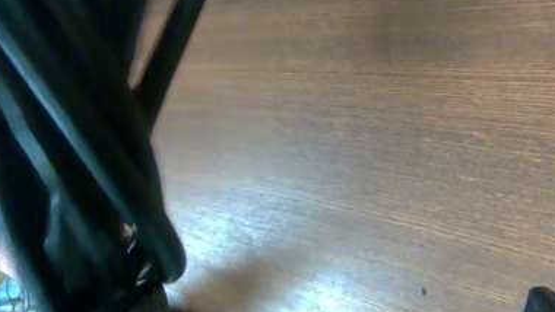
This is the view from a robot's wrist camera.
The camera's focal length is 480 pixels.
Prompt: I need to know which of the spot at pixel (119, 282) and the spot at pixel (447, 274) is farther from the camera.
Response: The spot at pixel (447, 274)

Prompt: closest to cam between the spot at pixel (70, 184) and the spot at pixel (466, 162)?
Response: The spot at pixel (70, 184)

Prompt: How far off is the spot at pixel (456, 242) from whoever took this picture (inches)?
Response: ~11.7 inches

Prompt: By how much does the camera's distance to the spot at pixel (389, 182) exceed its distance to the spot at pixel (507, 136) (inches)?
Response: ~2.3 inches

